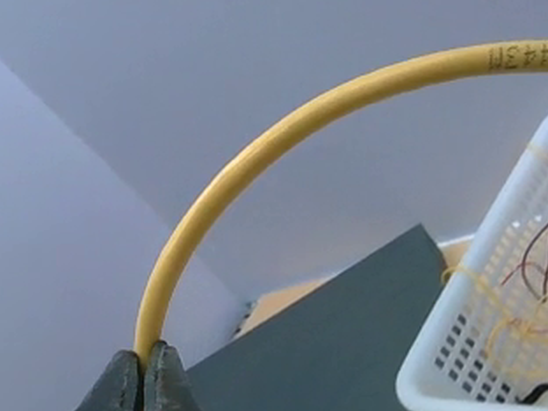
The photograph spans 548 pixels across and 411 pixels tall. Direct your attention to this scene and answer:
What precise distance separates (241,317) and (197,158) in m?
0.283

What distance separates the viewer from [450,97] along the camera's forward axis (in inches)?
27.21

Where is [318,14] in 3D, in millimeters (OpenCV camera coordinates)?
(39, -176, 682)

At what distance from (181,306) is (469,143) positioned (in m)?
0.463

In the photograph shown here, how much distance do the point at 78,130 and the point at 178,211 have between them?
177mm

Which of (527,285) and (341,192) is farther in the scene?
(341,192)

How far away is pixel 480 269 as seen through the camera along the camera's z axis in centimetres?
54.3

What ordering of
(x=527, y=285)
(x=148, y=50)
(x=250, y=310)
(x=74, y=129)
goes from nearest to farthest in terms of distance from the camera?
(x=527, y=285) → (x=148, y=50) → (x=74, y=129) → (x=250, y=310)

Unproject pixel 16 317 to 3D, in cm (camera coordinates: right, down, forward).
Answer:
(-31.8, 13.7, 81.9)

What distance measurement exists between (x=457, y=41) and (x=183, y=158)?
38.0cm

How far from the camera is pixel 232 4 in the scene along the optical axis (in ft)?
2.334

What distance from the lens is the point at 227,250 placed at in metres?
0.991

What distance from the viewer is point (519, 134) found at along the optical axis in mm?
690

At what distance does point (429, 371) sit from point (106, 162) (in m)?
0.607

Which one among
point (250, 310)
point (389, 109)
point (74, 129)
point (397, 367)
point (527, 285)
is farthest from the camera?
point (250, 310)

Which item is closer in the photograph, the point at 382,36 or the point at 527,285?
the point at 527,285

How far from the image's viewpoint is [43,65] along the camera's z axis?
885 mm

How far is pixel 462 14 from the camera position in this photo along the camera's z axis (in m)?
0.630

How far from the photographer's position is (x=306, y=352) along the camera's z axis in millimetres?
727

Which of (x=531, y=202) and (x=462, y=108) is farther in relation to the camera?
(x=462, y=108)

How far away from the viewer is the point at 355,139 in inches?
30.28

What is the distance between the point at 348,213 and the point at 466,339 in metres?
0.347

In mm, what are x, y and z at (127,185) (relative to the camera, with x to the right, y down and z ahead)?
(-209, -28, 976)
